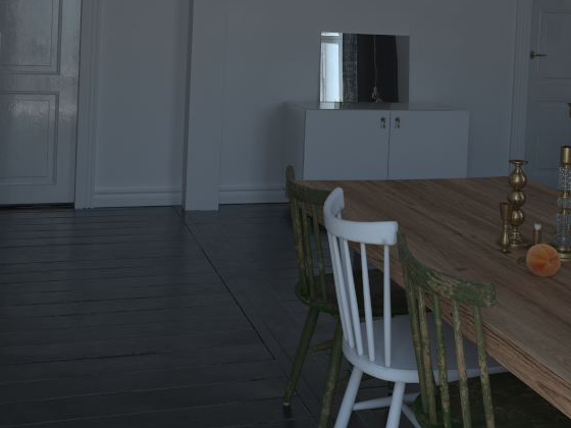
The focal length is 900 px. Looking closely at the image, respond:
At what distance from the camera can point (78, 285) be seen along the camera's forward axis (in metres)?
4.57

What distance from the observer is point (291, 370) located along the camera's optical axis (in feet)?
11.8

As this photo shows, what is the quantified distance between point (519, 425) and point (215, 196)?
4.31 m

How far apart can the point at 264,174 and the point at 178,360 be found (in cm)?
299

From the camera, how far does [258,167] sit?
6.51 metres

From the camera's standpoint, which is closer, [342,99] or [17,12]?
[17,12]

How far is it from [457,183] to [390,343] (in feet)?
4.20

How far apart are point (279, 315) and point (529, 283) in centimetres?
206

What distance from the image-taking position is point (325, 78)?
646 cm

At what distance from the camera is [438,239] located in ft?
8.70

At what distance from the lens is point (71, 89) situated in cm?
611

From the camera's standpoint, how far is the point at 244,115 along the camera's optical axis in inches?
252

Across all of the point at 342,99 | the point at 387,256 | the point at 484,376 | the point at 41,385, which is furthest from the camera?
the point at 342,99

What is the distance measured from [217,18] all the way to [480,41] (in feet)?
6.92

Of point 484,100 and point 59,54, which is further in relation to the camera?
point 484,100

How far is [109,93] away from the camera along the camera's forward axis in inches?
241

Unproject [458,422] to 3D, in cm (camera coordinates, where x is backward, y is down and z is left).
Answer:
(-214, 47, -40)

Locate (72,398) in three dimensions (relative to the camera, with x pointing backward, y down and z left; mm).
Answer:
(-3328, 617, 722)

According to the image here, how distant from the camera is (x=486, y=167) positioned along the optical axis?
699 cm

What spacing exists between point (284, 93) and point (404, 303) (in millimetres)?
3677

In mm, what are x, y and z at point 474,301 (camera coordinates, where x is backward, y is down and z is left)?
(-1874, 177, -387)

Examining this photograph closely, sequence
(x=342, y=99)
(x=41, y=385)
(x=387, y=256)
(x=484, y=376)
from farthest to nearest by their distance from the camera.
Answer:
1. (x=342, y=99)
2. (x=41, y=385)
3. (x=387, y=256)
4. (x=484, y=376)

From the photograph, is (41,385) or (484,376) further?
(41,385)
